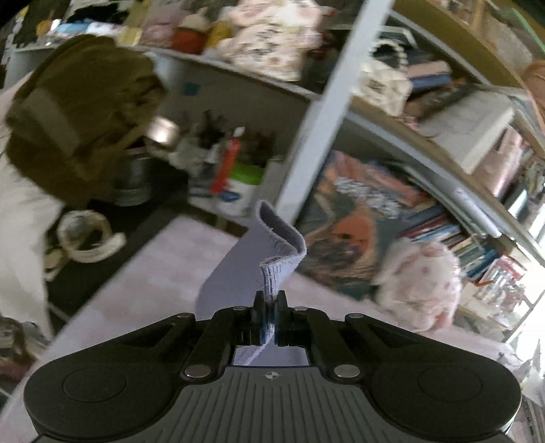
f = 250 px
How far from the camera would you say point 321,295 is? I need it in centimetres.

44.5 centimetres

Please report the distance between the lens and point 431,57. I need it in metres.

0.350 metres

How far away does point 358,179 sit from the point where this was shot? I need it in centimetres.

42.9 centimetres

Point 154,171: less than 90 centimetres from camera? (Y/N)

Y

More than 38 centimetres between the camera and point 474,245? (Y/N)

Y

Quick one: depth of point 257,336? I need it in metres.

0.097 metres

